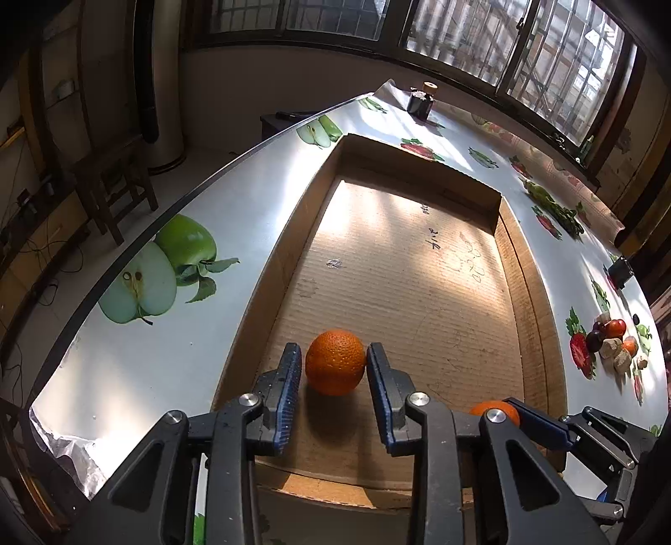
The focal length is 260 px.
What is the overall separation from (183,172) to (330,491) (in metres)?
1.890

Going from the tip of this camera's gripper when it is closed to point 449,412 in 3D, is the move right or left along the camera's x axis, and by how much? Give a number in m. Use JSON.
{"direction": "right", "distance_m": 0.037}

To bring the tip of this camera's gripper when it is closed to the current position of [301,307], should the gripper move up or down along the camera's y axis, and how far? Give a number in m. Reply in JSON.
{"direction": "up", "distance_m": 0.019}

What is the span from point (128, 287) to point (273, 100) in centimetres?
152.3

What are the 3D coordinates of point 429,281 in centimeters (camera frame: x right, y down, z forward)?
(7.4, -0.1, 19.1)

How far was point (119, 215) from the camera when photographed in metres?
1.038

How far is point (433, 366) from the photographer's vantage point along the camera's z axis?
15.1 cm

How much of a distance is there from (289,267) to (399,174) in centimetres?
18.1

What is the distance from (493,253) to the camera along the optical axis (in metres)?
0.236

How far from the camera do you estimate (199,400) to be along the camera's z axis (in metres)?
0.114

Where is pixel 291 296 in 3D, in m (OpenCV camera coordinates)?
(-0.028, 0.009, 0.164)

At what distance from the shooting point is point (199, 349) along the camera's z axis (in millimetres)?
130

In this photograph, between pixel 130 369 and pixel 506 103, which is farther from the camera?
pixel 506 103

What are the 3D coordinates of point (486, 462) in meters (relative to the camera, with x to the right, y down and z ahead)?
(0.045, 0.053, 0.052)

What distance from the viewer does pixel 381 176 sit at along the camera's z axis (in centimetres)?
26.7

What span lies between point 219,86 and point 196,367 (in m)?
1.776

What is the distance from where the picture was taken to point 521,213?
1.057ft

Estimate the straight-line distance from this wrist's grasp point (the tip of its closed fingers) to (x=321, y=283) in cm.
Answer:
5.5

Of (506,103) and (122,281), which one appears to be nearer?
(122,281)

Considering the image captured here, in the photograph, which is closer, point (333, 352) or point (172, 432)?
point (172, 432)

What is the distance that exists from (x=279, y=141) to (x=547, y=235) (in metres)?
0.420

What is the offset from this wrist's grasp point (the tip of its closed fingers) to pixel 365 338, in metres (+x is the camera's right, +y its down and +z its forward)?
(0.019, -0.001, 0.025)

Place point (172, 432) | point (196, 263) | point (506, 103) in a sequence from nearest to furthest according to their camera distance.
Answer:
point (172, 432), point (196, 263), point (506, 103)

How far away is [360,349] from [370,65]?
1360 mm

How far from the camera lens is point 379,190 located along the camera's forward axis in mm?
252

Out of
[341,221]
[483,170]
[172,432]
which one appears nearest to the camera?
[172,432]

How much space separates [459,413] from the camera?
0.072 meters
